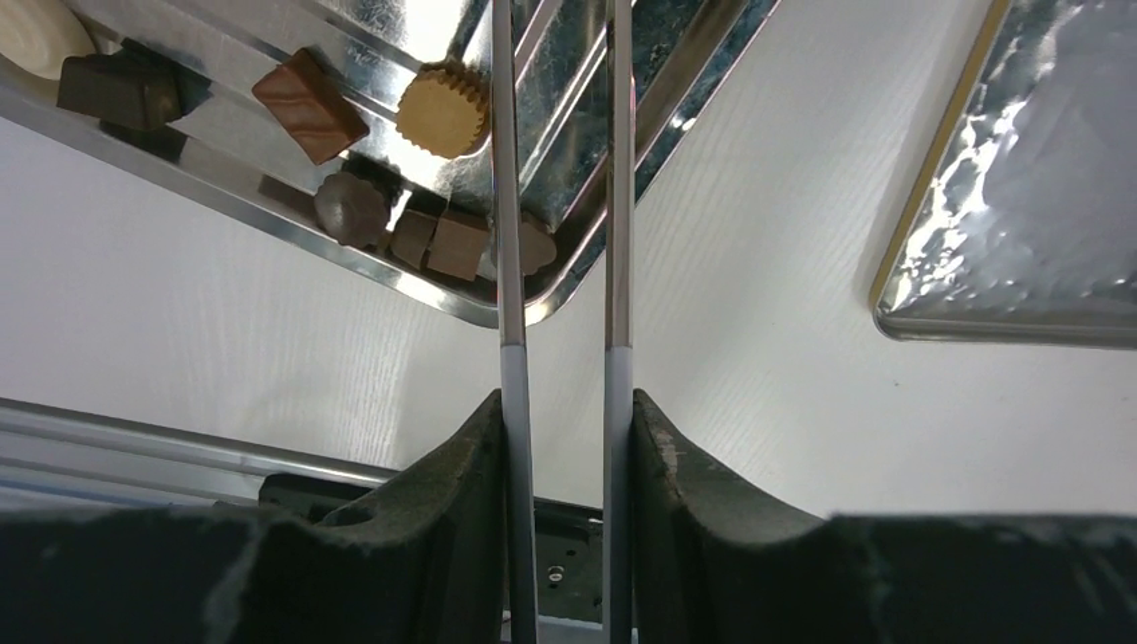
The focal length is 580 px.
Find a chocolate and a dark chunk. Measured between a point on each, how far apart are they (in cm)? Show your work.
Chocolate: at (318, 117), depth ≈ 20.1 cm
Dark chunk: at (115, 87), depth ≈ 18.7 cm
Difference across the image ≈ 6.0 cm
Depth difference = 20.1 − 18.7 = 1.4 cm
Straight-line distance = √(difference across the image² + depth difference²) = √(6.0² + 1.4²) = 6.2 cm
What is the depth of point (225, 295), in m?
0.265
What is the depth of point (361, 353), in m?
0.286
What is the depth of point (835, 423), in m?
0.321
